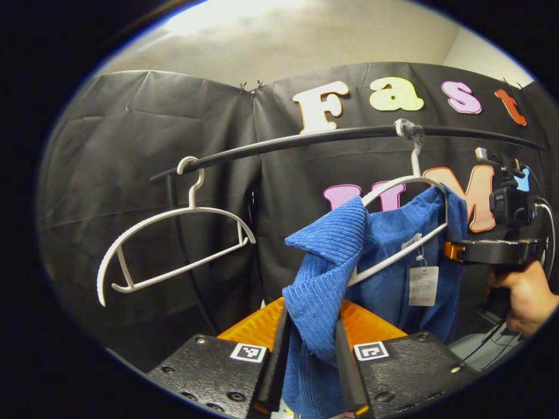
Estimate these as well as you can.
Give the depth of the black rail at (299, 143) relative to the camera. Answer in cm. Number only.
22.7
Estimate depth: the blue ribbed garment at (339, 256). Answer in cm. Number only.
11.5
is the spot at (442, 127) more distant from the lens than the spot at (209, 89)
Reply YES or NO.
NO
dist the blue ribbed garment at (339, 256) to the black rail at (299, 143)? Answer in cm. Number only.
17.5
